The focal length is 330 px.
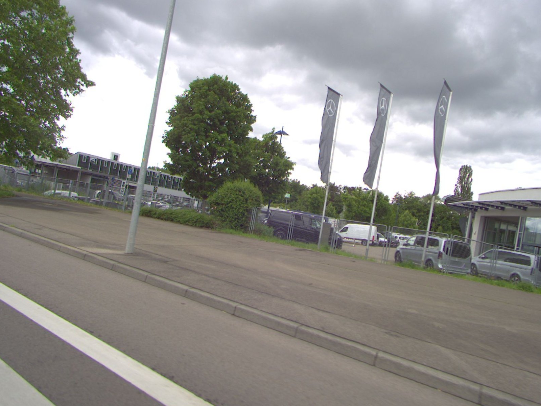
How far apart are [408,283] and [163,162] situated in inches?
763

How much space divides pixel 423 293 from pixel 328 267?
122 inches

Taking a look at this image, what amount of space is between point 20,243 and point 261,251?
271 inches

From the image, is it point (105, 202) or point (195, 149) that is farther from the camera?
point (105, 202)

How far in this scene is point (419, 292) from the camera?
789 cm

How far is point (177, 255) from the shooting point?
8199 mm

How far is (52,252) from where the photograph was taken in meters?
7.30

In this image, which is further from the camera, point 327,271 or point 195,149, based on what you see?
point 195,149

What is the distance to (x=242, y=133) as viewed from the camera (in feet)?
73.8

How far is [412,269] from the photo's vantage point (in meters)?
12.7

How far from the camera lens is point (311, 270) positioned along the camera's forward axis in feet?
29.3

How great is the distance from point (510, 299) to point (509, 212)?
18539mm

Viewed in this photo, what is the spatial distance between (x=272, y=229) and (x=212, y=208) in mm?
4327

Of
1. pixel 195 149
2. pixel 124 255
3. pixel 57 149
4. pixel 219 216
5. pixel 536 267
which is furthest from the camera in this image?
pixel 57 149

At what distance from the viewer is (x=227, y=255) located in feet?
30.5

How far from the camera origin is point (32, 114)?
2363 centimetres

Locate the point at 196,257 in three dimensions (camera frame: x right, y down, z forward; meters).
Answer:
(-1.82, 1.30, 8.34)

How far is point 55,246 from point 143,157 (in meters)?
2.75

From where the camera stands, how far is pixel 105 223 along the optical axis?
13782 mm

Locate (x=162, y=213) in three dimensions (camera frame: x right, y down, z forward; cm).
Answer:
(-680, 64, 2132)

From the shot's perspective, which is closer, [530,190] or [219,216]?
[219,216]

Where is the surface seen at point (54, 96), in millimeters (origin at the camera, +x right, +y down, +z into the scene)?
(-16601, -7864, 26787)

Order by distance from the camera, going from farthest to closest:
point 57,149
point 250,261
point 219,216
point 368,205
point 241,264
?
point 368,205 → point 57,149 → point 219,216 → point 250,261 → point 241,264
